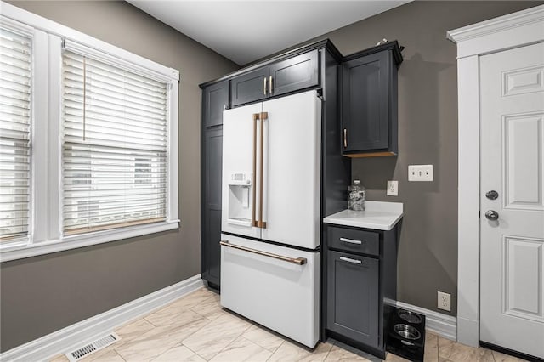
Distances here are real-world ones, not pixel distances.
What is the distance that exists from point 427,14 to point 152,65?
2.45m

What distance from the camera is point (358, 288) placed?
173 centimetres

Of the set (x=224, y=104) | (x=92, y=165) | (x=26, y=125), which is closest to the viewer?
(x=26, y=125)

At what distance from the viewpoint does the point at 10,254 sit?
160cm

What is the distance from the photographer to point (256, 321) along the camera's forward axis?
2.11 metres

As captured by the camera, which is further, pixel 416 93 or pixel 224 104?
pixel 224 104

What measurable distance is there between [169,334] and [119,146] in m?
1.62

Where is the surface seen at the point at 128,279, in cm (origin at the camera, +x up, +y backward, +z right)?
(-88, -223, -127)

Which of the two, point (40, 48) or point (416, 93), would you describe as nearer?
point (40, 48)

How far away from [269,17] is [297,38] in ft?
1.61

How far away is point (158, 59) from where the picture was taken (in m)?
2.46

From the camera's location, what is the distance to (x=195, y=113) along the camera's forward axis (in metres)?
2.82

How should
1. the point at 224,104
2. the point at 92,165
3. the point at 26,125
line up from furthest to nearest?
the point at 224,104 > the point at 92,165 > the point at 26,125

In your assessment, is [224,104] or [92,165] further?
[224,104]

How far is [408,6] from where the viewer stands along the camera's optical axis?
7.09 ft

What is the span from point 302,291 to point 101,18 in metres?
2.68

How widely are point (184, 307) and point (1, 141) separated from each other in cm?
191

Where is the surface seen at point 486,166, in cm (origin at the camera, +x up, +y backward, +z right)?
(10, -183, 157)

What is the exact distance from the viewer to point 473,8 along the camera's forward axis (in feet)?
6.26

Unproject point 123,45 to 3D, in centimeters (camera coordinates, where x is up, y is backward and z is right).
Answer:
(118, -219, -130)

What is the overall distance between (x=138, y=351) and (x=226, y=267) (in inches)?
34.2

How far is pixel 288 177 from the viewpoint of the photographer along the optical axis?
1.93 meters

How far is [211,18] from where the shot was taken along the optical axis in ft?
7.91
